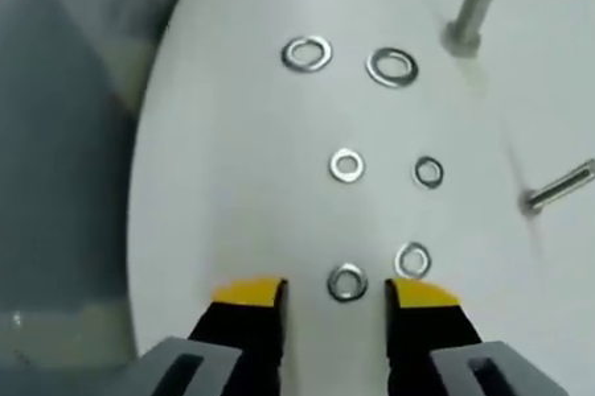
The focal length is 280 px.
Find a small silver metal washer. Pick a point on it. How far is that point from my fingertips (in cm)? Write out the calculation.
Where the fingertips would meet: pixel (334, 285), depth ≈ 12.5 cm
Small silver metal washer: pixel (344, 155), depth ≈ 15.4 cm
Ahead = object depth - fingertip depth = 15.4 - 12.5 = 2.9 cm
Right of the fingertips ≈ 0.6 cm
Down from the fingertips ≈ -6.3 cm
Straight-line distance = √(ahead² + right² + down²) = √(2.9² + 0.6² + (-6.3)²) = 7.0 cm
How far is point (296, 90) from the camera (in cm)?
17.4
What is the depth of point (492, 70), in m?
0.179
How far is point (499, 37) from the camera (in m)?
0.196
